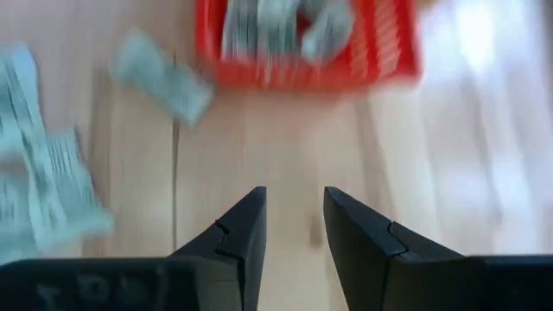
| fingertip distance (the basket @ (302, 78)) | 65 millimeters |
